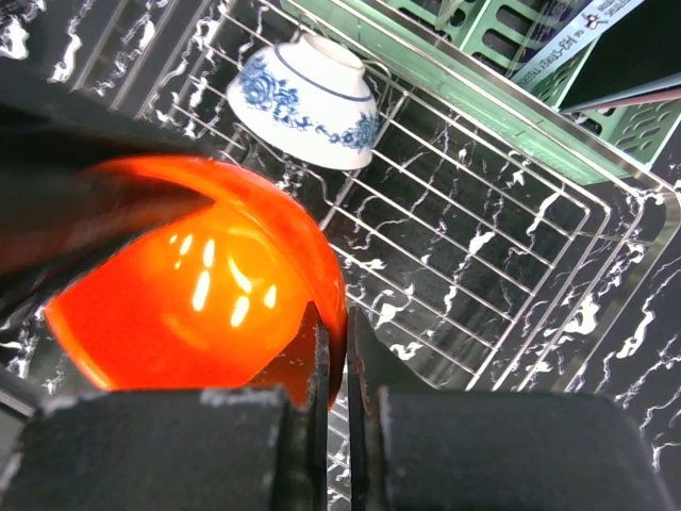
The extra depth of pixel (351, 129) over pixel (101, 285) is 12.2 cm.
Straight-line distance, pixel (452, 375) to pixel (590, 357): 13.3 cm.
Looking through the camera, pixel (575, 299) is about 39.5 cm away.
The camera sees pixel (579, 227) at a depth of 38.9 cm.
The distance from the camera to pixel (590, 357) comes out to 40.0 cm.
Pixel (560, 85) is at a depth of 31.1 cm.
A straight line from pixel (579, 227) to pixel (101, 285) would be 39.2 cm long.
The distance from the camera to pixel (452, 375) comes out to 40.6 cm.
